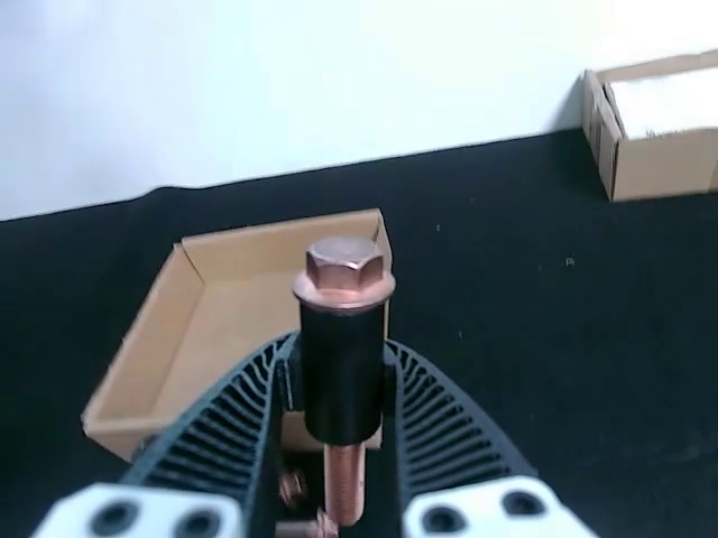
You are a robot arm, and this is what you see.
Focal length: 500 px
Point (249, 158) lies at roughly fifty-two centimetres from the camera.
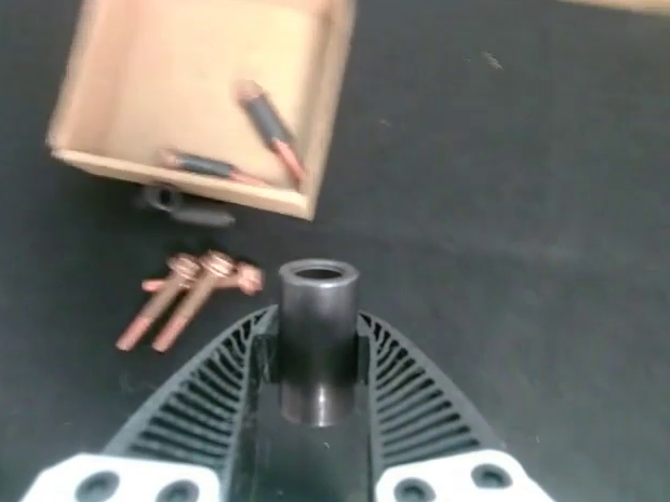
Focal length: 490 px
Point (208, 279) lies at roughly thirty-two centimetres from the camera.
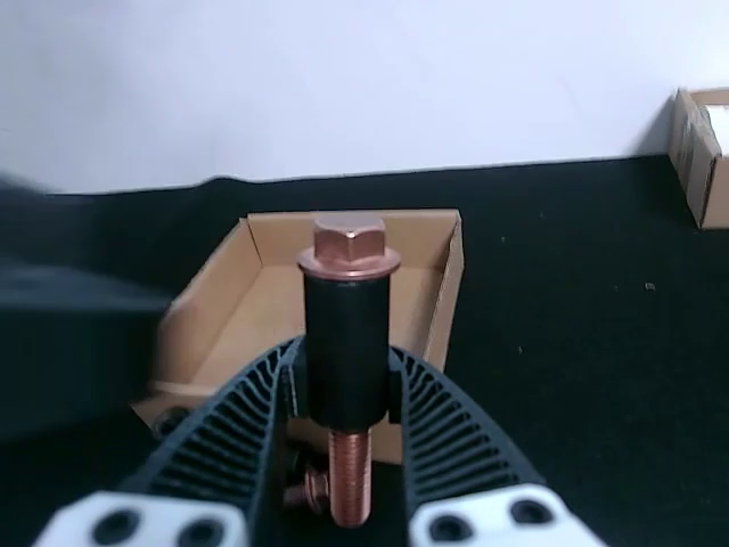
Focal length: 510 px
The copper bolt at pixel (347, 253) lies at roughly eleven centimetres from the camera.
